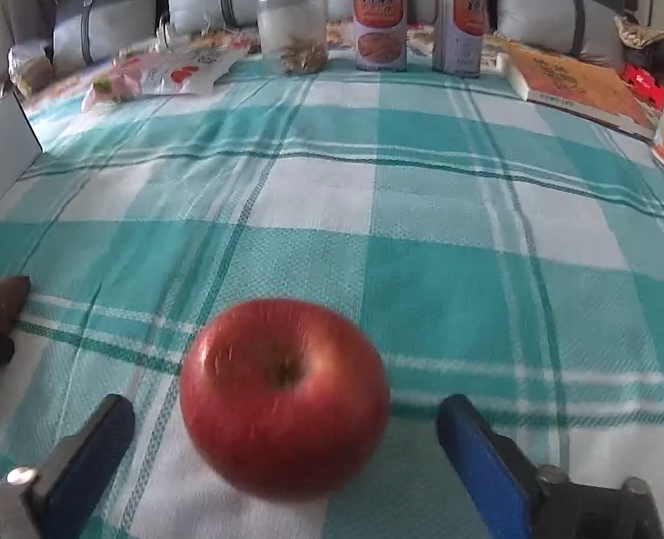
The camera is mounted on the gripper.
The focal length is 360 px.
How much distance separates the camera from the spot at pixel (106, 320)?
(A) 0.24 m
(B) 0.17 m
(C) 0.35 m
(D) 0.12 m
B

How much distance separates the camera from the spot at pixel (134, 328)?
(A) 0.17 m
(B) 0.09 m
A

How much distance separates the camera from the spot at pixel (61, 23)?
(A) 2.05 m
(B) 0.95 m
B

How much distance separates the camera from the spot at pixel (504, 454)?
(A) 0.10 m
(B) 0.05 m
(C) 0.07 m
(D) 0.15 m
C

